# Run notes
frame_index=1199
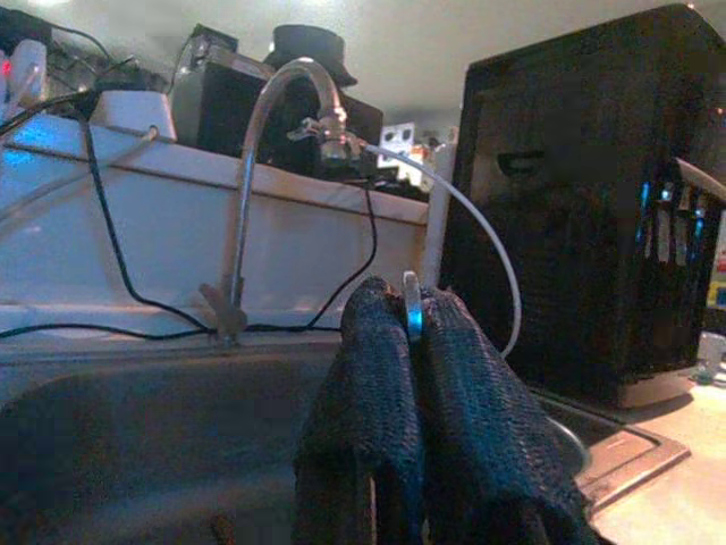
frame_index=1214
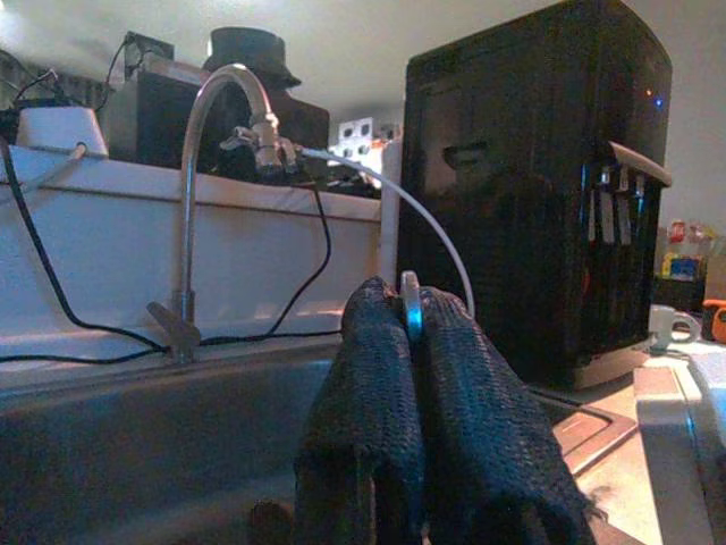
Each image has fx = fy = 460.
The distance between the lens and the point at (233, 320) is 25.1 inches.
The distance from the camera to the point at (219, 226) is 24.1 inches.
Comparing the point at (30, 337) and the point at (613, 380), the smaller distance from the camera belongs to the point at (30, 337).
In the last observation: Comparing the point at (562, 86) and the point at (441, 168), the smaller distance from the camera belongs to the point at (562, 86).
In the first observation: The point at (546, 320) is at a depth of 22.3 inches.
